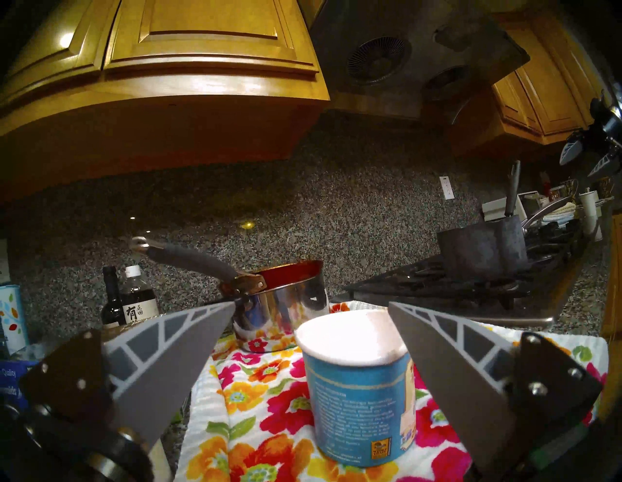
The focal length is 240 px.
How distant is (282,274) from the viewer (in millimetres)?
372

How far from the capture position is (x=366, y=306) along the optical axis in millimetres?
479

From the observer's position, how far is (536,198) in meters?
1.052

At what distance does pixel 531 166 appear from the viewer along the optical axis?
157.1 centimetres

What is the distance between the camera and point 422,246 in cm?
92.7

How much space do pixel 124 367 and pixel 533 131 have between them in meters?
1.804

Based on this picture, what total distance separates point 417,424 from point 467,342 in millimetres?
135

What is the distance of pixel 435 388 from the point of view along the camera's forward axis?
0.073 m

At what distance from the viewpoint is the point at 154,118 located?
1.301ft

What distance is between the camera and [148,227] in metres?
0.551

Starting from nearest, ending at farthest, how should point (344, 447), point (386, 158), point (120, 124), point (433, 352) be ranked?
point (433, 352)
point (344, 447)
point (120, 124)
point (386, 158)

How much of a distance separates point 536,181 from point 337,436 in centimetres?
237.6

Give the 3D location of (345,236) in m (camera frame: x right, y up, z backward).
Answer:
(0.118, 0.017, -0.783)

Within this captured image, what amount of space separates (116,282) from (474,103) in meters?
1.483

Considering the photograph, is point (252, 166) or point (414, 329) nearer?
point (414, 329)

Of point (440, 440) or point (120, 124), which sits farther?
point (120, 124)

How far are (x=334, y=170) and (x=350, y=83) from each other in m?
0.293

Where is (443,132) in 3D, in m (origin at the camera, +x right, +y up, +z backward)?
(0.670, 0.553, -1.106)

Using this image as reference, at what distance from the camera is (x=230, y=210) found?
0.642m

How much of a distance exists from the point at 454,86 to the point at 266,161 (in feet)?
2.713

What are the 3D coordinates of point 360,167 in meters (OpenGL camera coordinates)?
(0.185, 0.274, -0.853)

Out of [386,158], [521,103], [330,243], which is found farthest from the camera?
[521,103]

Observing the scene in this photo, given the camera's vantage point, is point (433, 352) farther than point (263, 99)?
No
